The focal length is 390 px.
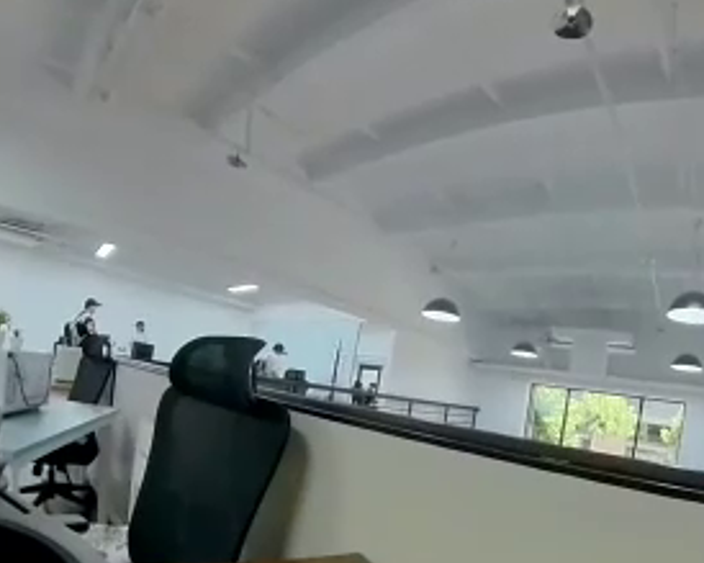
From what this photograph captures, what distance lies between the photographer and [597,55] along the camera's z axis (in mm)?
2480

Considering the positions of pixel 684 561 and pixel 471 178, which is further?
pixel 471 178

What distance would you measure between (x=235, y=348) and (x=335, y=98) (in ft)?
10.93

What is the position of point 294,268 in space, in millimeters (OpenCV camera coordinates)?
(-720, -167, 5125)

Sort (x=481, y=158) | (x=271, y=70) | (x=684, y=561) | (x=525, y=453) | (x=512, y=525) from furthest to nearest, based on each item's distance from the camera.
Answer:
(x=481, y=158), (x=271, y=70), (x=525, y=453), (x=512, y=525), (x=684, y=561)

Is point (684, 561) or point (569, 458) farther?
point (569, 458)

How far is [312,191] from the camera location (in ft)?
16.99

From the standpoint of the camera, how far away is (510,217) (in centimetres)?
445.9

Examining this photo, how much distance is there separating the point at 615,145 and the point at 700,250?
183.6cm

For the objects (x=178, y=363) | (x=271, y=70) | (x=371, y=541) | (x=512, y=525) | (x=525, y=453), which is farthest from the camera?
(x=271, y=70)

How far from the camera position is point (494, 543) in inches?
18.38

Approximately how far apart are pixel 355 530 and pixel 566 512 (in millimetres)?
440

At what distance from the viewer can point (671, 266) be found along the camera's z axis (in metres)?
3.84

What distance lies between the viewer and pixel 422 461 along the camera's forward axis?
0.63 meters

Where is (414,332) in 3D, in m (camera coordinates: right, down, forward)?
(0.906, 0.735, 5.689)

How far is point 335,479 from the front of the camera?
0.77 m

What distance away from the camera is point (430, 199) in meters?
4.73

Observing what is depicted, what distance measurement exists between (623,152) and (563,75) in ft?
3.12

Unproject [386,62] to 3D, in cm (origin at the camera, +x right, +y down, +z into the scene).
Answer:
(20.6, -181.6, 324.0)

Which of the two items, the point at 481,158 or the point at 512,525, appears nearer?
the point at 512,525

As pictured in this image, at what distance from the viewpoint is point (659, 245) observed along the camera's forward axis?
372.1 cm

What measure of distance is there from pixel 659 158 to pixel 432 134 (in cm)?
211.2

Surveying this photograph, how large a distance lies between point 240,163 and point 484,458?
3918 mm
